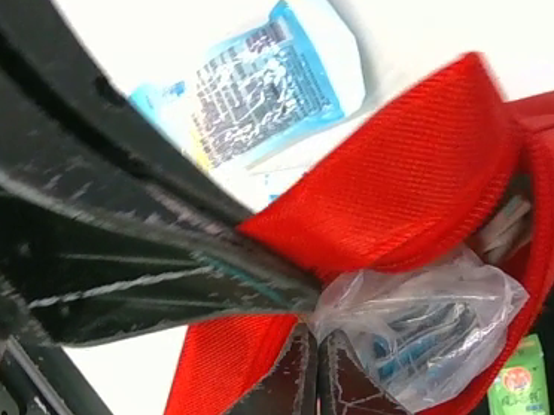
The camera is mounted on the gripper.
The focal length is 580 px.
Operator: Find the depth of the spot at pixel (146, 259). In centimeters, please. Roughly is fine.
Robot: 15 cm.
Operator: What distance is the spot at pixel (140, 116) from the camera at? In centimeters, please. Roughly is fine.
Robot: 15 cm.
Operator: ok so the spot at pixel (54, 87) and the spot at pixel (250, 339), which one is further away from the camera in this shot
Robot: The spot at pixel (250, 339).
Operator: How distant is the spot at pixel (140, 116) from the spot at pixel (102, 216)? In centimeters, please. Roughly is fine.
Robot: 3 cm.
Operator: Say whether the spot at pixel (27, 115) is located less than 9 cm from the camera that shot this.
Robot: Nope.
